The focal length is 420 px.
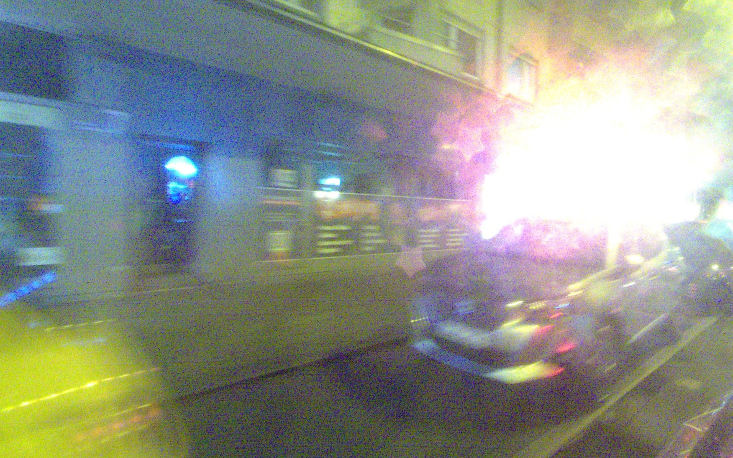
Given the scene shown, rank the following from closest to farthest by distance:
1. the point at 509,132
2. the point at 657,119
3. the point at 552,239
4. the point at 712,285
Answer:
the point at 552,239 < the point at 712,285 < the point at 509,132 < the point at 657,119

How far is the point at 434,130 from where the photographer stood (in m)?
10.1

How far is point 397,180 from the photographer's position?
11.0m

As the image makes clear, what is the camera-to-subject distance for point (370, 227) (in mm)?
8854

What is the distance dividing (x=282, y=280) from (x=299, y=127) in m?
2.69

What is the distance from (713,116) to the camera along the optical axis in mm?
46631

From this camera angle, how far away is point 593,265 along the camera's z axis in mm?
3727

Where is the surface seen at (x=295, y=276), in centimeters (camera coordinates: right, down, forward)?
(-131, 83, 765)

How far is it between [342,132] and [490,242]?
4.36 metres

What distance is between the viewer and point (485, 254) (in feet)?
14.1

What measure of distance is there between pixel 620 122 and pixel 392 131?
43.5 feet

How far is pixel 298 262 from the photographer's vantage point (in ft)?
25.3

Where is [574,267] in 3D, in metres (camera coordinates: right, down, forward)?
(1.85, 0.33, 3.73)

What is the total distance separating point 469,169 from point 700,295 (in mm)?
5609

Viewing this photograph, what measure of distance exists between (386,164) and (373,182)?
4.56m

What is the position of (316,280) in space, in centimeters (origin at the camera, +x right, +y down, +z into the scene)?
(-91, 89, 757)

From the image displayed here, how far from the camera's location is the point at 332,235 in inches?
324

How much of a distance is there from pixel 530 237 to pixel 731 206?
5732 centimetres

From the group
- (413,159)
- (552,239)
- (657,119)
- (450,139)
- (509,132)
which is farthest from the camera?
(657,119)

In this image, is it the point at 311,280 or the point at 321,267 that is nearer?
the point at 311,280

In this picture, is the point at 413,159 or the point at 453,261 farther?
the point at 413,159

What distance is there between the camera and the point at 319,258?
8.00 meters

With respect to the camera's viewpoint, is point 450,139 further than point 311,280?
Yes
